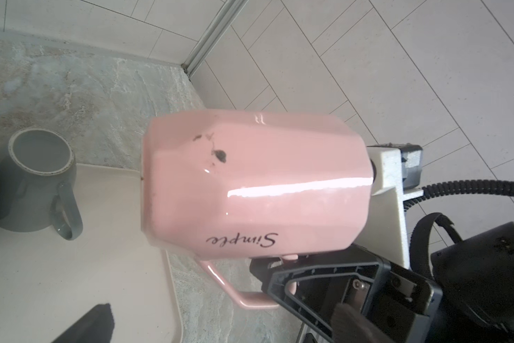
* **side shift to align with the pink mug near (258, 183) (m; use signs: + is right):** 0.017
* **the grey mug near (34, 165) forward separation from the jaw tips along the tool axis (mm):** 143
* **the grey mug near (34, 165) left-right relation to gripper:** left
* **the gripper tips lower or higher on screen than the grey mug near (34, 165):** lower
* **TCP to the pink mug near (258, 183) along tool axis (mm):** 29
